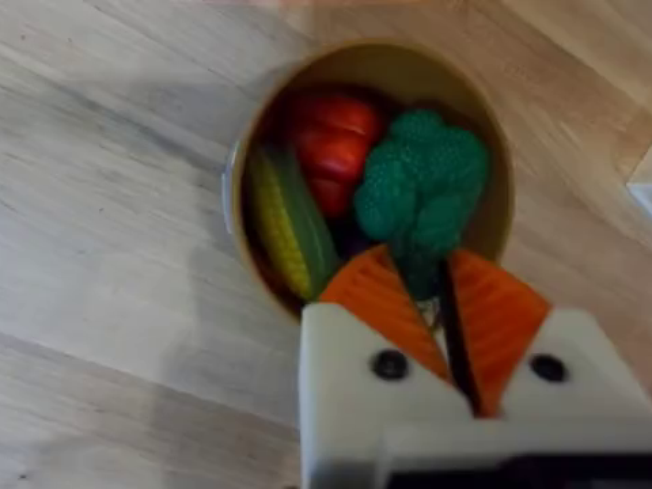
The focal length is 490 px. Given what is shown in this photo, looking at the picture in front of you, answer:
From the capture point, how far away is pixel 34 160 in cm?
26.3

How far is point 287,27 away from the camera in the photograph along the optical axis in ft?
1.00

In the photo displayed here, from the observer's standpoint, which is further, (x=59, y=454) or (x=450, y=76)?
(x=59, y=454)

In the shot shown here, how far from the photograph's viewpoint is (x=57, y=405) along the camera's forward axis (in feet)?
0.90

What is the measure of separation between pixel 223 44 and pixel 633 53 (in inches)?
12.62

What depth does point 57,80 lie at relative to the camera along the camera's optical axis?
26.4 centimetres

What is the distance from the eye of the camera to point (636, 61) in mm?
403

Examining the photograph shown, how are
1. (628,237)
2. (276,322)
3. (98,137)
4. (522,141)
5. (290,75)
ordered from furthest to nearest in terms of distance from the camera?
(628,237), (522,141), (276,322), (98,137), (290,75)

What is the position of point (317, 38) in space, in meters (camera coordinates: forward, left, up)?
(0.313, 0.006, 0.129)

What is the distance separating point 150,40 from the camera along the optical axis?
0.915ft

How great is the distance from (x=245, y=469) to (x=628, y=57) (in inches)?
16.40

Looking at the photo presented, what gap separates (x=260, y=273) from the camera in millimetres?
217

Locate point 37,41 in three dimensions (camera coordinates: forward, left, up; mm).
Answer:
(259, 156, 110)

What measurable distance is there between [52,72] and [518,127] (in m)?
0.31

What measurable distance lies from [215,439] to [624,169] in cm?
36.9

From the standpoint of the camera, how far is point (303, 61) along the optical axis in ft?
0.69

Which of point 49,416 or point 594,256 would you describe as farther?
point 594,256

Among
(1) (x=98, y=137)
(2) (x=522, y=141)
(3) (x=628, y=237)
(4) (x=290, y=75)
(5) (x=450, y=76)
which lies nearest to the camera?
(4) (x=290, y=75)

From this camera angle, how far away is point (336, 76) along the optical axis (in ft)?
0.83

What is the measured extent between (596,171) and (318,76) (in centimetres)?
26.3

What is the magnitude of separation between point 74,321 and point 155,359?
51mm

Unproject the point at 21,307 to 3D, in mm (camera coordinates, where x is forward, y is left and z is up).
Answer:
(265, 170, -35)
